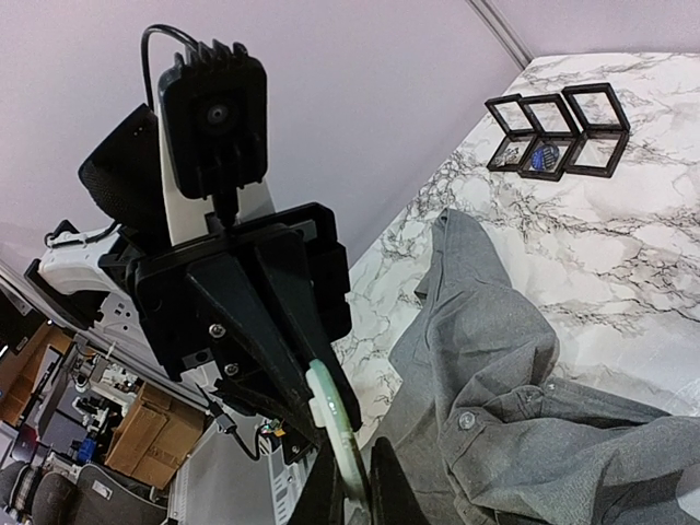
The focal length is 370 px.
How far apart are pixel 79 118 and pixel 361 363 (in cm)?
61.6

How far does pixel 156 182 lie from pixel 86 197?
50.5 cm

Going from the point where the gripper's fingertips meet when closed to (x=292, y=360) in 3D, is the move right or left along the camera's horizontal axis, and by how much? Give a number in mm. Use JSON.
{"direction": "left", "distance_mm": 19}

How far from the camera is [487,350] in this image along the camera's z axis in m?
0.33

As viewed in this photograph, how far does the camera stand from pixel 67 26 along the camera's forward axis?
417mm

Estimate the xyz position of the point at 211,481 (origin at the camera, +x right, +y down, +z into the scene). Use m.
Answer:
(-0.285, 0.449, 0.633)

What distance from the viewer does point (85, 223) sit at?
552 millimetres

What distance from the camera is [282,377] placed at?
0.354 feet

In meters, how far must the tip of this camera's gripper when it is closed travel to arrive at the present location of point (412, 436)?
0.28

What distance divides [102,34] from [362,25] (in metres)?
0.45

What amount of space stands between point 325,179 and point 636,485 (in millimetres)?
614

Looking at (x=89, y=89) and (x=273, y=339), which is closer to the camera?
(x=273, y=339)

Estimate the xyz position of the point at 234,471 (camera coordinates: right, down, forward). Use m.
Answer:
(-0.216, 0.390, 0.593)

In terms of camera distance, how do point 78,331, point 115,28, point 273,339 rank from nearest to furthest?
point 273,339
point 115,28
point 78,331

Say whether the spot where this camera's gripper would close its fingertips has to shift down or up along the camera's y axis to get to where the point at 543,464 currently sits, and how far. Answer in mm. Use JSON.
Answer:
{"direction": "down", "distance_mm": 57}

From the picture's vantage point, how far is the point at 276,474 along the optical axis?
504 mm

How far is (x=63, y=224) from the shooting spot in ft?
1.21

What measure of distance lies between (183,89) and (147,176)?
0.10 meters

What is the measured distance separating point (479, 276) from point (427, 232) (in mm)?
200

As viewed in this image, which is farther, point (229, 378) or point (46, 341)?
point (46, 341)

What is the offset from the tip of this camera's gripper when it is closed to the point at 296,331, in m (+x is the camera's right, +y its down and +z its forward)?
(-0.019, -0.030, 0.025)

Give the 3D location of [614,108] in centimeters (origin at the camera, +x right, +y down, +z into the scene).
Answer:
(29.4, -17.1, 32.3)

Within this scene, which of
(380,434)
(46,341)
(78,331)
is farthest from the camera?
(46,341)

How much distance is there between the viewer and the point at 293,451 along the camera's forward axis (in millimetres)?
492

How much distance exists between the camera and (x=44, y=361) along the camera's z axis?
3064mm

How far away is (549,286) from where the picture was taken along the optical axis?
337 mm

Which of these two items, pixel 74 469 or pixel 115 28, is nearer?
pixel 115 28
